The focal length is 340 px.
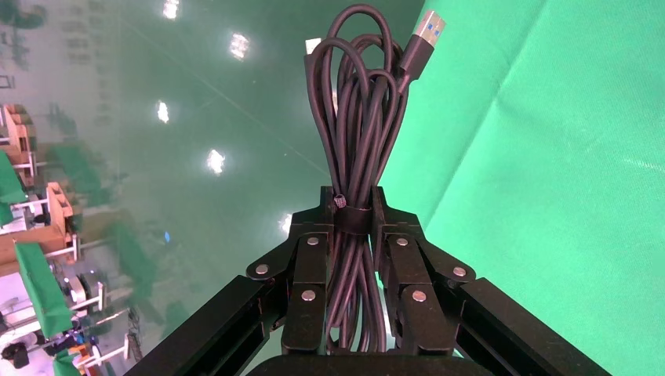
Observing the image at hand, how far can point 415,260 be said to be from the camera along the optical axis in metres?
0.11

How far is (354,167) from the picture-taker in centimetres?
14.9

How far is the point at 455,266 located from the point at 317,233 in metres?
0.05

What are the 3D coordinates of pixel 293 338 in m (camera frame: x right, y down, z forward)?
(-0.009, 0.035, 0.081)

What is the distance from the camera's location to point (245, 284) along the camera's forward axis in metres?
0.10

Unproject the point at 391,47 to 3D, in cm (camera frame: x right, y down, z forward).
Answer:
(2.6, -6.4, 15.1)

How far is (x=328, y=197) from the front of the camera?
0.16m

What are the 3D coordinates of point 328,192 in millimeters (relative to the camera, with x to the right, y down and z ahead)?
(-2, 0, 160)

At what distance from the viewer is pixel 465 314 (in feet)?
0.33

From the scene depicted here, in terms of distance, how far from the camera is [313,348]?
0.256 ft

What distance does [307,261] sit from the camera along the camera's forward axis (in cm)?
11.1

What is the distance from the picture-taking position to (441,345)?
3.10 inches

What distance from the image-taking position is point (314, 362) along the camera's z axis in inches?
2.72
